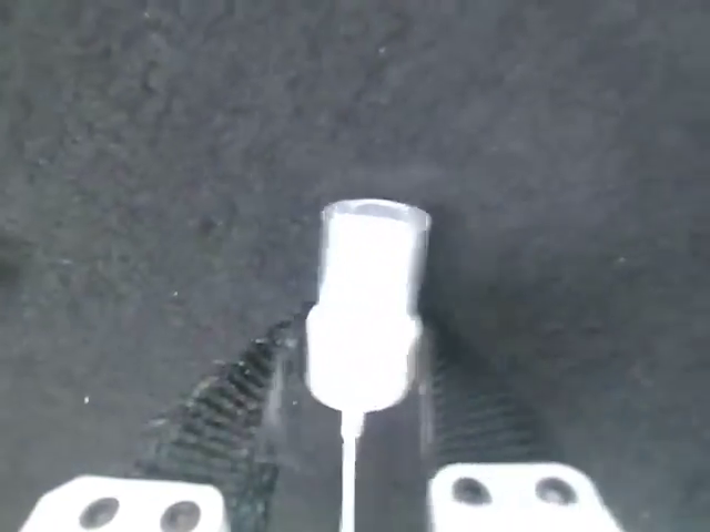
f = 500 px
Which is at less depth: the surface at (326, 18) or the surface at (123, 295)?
surface at (326, 18)
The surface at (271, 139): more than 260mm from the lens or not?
no
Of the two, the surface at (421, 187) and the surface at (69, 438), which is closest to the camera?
surface at (421, 187)
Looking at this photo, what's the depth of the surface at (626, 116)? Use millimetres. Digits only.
94
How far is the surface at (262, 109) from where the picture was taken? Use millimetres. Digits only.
100
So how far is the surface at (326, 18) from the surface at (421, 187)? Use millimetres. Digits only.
37
